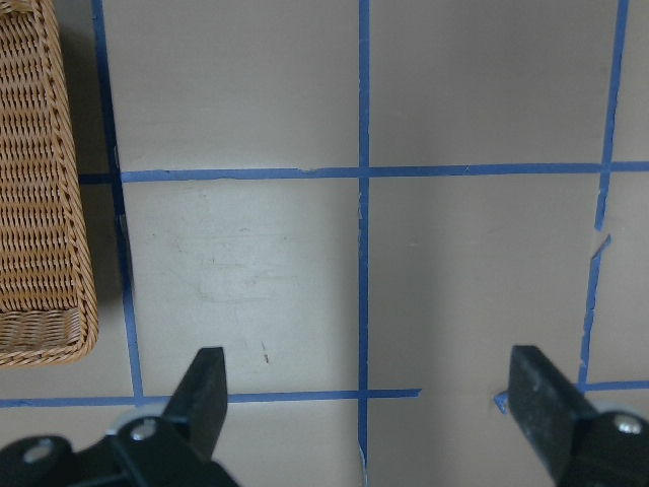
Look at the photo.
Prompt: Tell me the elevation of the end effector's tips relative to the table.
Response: 31.6 cm

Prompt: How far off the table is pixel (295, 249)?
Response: 0.0 cm

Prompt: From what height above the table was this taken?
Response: 46.3 cm

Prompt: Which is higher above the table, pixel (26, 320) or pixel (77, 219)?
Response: pixel (77, 219)

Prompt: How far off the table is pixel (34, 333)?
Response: 4.0 cm

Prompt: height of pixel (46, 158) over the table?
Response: 1.5 cm

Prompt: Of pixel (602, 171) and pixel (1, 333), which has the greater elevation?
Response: pixel (1, 333)

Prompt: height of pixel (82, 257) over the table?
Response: 5.7 cm

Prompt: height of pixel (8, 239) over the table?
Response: 1.6 cm

